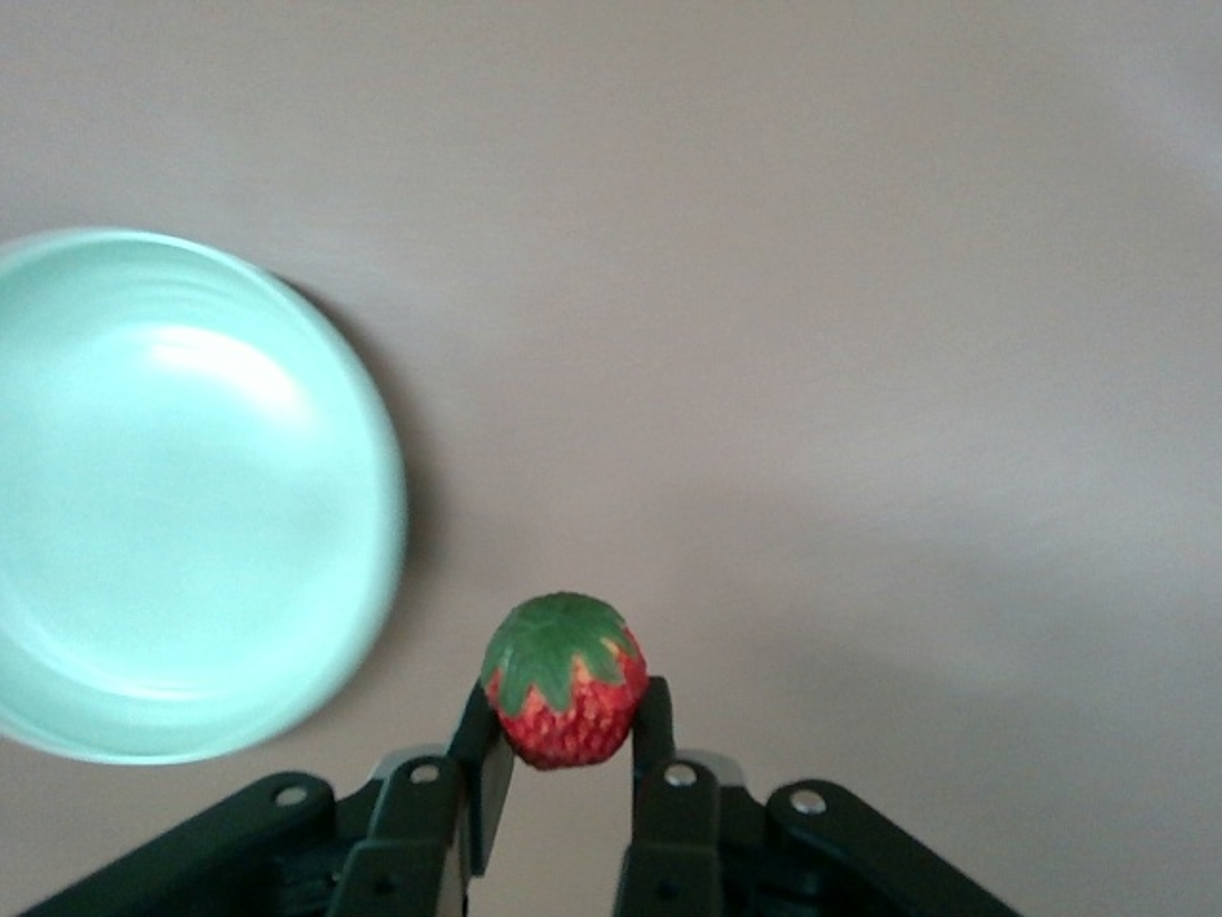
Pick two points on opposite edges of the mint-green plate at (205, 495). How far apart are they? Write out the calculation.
Actual span ≈ 19.1 cm
Opposite edges: (203, 247), (203, 757)
Span in pixels = 757 - 247 = 510 px
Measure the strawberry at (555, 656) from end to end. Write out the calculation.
Actual span ≈ 3.4 cm
Opposite edges: (528, 602), (606, 758)
Span in pixels = sqrt((606 - 528)^2 + (758 - 602)^2) = 174 px
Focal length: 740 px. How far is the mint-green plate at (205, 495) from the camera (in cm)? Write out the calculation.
Distance from the camera = focal length * actual span / span in pixels = 740 * 19.1 / 510 = 27.7 cm
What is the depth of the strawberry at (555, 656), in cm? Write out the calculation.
Distance from the camera = focal length * actual span / span in pixels = 740 * 3.4 / 174 = 14.5 cm
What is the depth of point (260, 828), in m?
0.103
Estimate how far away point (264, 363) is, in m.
0.282
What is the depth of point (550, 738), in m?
0.134
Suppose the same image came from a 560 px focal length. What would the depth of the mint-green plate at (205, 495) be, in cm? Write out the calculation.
Distance from the camera = focal length * actual span / span in pixels = 560 * 19.1 / 510 = 21.0 cm
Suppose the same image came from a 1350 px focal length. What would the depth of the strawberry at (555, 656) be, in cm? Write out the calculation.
Distance from the camera = focal length * actual span / span in pixels = 1350 * 3.4 / 174 = 26.4 cm
